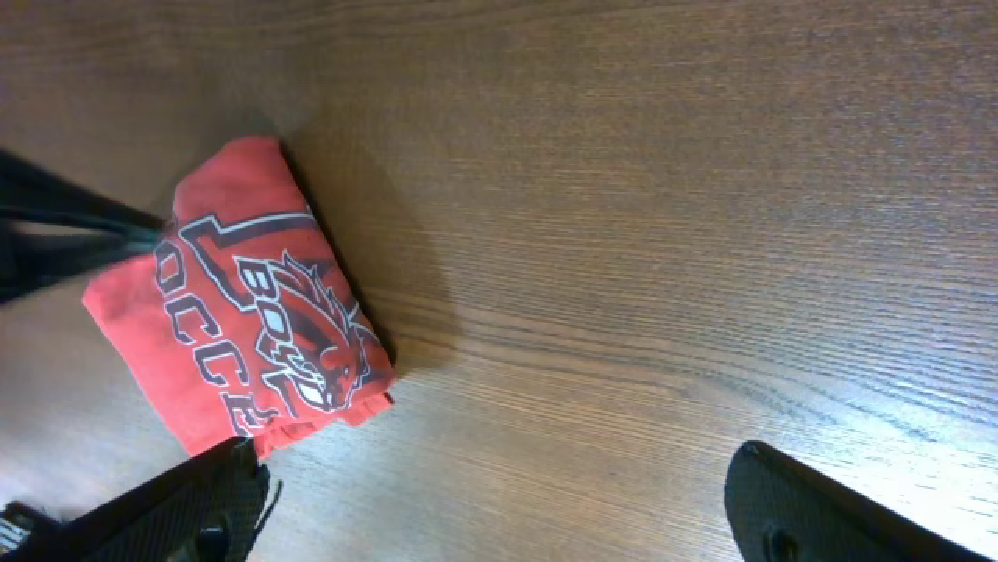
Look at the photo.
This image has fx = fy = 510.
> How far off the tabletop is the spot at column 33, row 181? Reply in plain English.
Its height is 0.116 meters.
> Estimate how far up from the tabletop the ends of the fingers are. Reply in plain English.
The tips are 0.163 meters up.
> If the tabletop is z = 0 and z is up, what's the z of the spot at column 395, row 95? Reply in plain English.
Its height is 0.000 meters.
